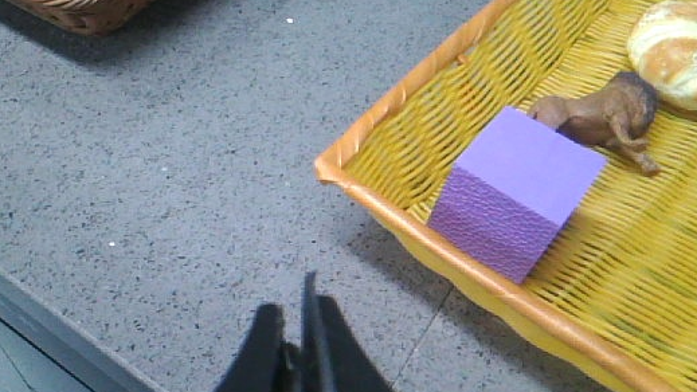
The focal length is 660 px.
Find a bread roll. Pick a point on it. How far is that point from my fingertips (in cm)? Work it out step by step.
Where the fingertips would meet: pixel (302, 352), depth ≈ 11.7 cm
Bread roll: pixel (678, 50), depth ≈ 43.6 cm
Forward = object depth - fingertip depth = 43.6 - 11.7 = 31.9 cm
Right of the fingertips ≈ 25.4 cm
Down from the fingertips ≈ -11.1 cm
Distance = sqrt(forward^2 + right^2 + down^2) = sqrt(31.9^2 + 25.4^2 + (-11.1)^2) = 42.3 cm
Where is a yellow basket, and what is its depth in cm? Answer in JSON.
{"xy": [398, 133], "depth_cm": 37.7}
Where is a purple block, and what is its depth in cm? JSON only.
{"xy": [517, 191], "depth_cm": 32.7}
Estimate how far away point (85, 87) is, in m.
0.474
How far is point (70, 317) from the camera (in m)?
0.357
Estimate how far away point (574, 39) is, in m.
0.501
